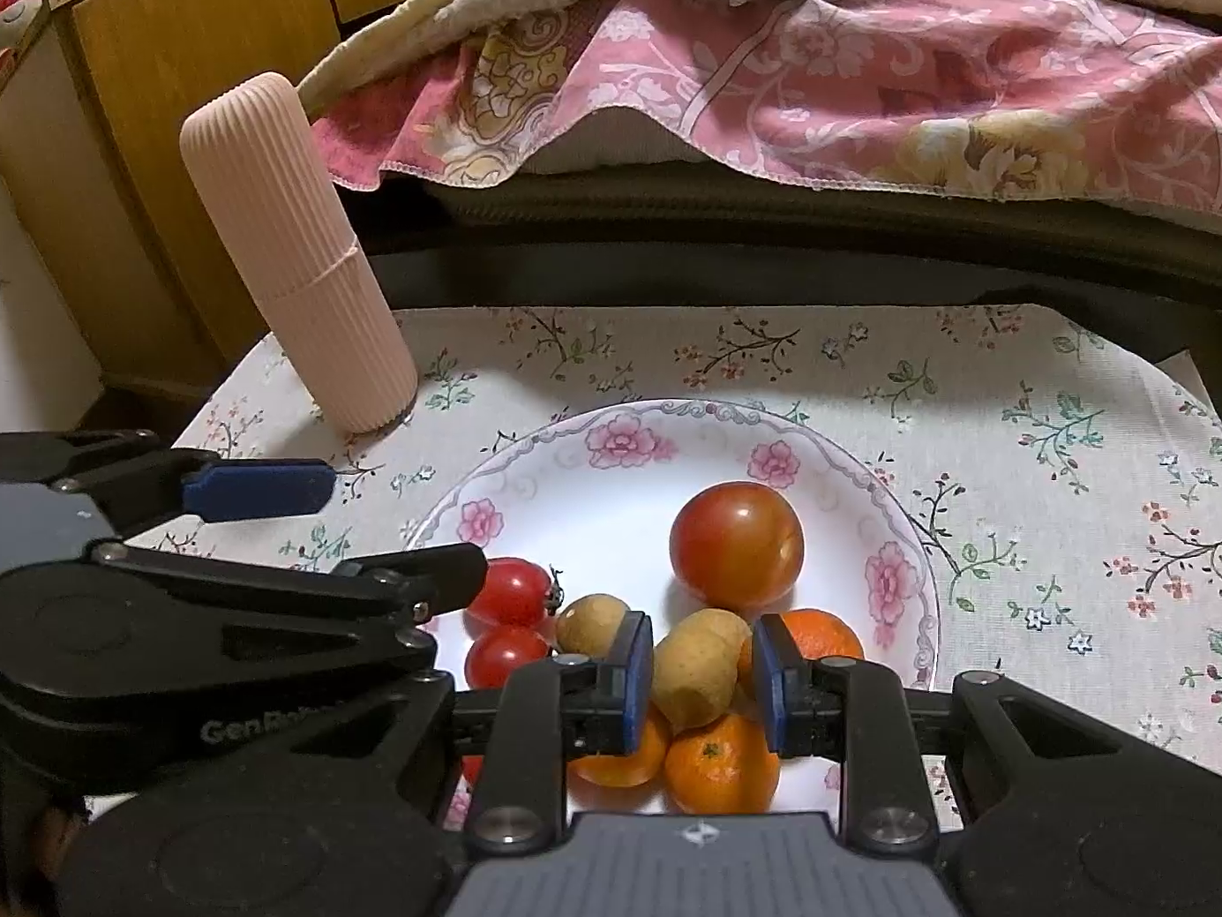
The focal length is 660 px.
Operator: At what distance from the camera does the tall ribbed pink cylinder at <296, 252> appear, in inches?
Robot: 9.0 in.
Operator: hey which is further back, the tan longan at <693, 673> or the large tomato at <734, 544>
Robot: The large tomato.
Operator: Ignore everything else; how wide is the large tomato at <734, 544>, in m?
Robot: 0.042 m.
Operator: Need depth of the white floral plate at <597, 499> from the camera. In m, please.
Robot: 0.248 m.
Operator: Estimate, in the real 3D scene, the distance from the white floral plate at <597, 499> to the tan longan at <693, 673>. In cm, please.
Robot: 10.2 cm.
